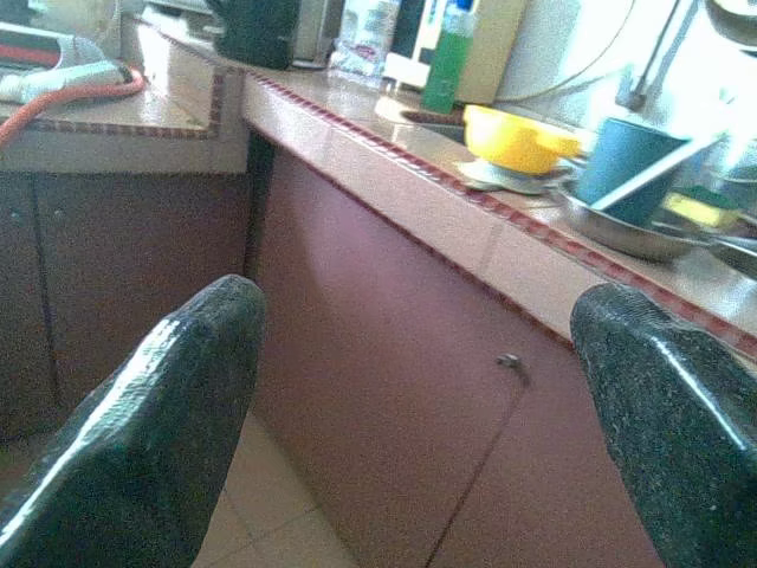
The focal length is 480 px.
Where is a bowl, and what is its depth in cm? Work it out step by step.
Position in the image: (522, 144)
Opposite edges: (465, 129), (567, 157)
Size in the image = √((567 − 465)² + (157 − 129)²) = 106 px
Physical size ≈ 11.2 cm
Depth = focal length × physical size ÷ size in the image = 480 × 11.2 ÷ 106 = 50.7 cm
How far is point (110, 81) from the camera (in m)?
0.813
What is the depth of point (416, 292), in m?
0.627
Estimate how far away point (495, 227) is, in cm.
44.8
